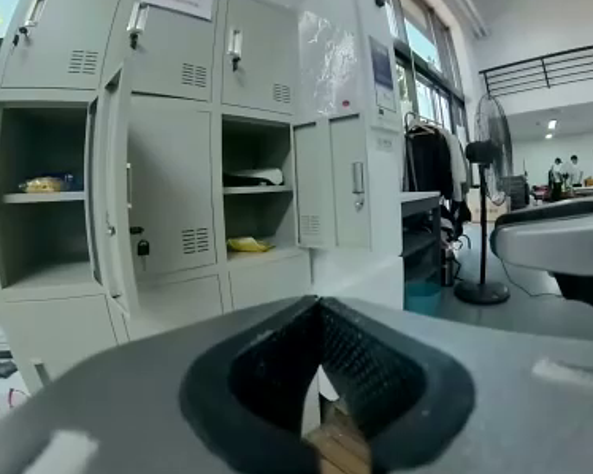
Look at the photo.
Question: Of the yellow packet at <251, 244> and point <519, 130>, which sits deeper in the scene?
Answer: Point <519, 130>.

Question: Relative to the camera, is point <459, 206> nearer than point <362, 113>? Return a boolean.
Answer: False

Question: I want to know how far point <527, 118> is from the camera. Round it.
Answer: 3.5 m.

Question: Tell me the distance between the camera and point <214, 154>. Round it.
Answer: 0.6 m.

Question: Find the distance between point <459, 126> and the camera. Round it.
Answer: 3.5 m.

Question: What's the spatial distance between the yellow packet at <251, 244> and point <214, 154>? Round it.
Answer: 0.3 m.

Question: What is the Euclidean distance between point <527, 118> and point <211, 260>? Round it.
Answer: 6.6 m.

Question: Depth estimate for point <211, 260>, please. Round it.
Answer: 0.6 m.

